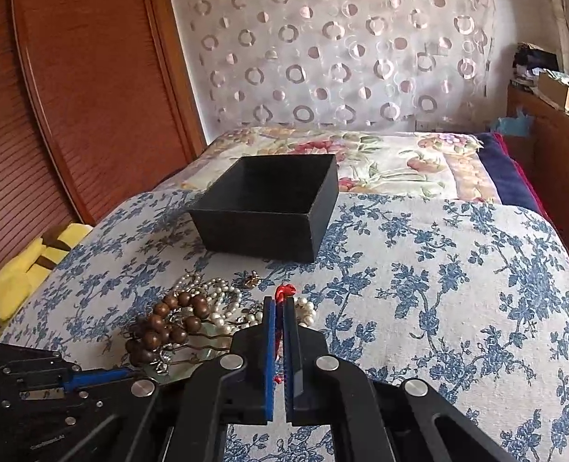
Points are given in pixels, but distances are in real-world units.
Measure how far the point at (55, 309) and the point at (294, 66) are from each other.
about 2.06 meters
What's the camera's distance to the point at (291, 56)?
about 1.77 meters
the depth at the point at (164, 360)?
about 0.19 meters
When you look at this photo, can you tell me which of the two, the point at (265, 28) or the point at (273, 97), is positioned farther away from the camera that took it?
the point at (273, 97)
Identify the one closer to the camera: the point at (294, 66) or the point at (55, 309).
the point at (55, 309)
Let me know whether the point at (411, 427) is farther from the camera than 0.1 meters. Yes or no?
no
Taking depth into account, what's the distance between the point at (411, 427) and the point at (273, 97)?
about 2.24 meters
